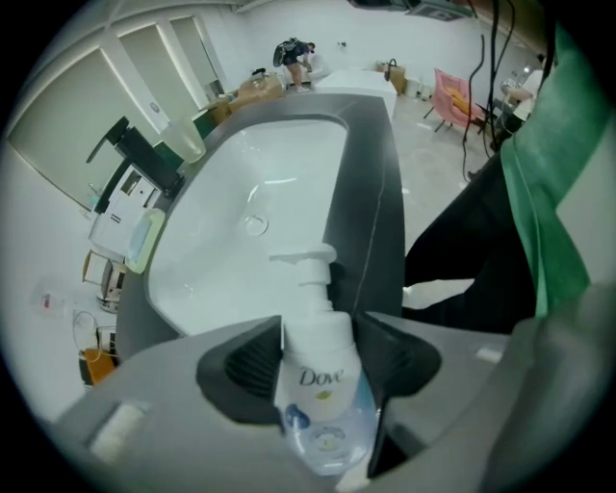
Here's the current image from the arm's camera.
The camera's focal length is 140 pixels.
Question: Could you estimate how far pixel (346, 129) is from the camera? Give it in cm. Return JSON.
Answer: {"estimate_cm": 23.7}

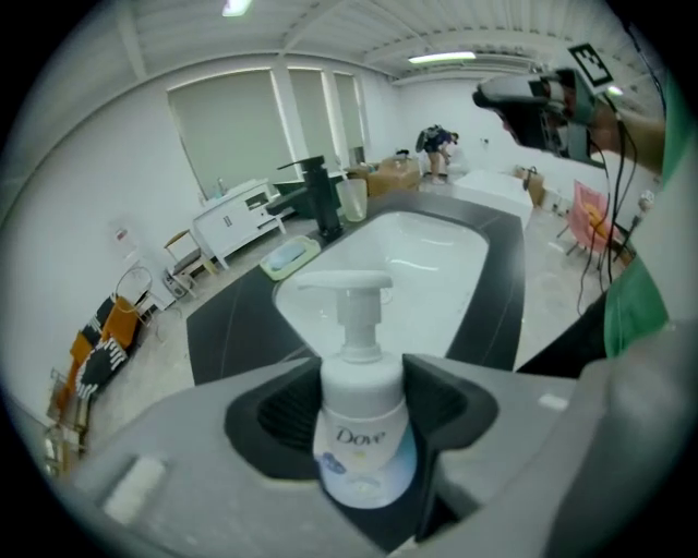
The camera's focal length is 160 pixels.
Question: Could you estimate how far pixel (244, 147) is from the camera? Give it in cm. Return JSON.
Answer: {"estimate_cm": 170.6}

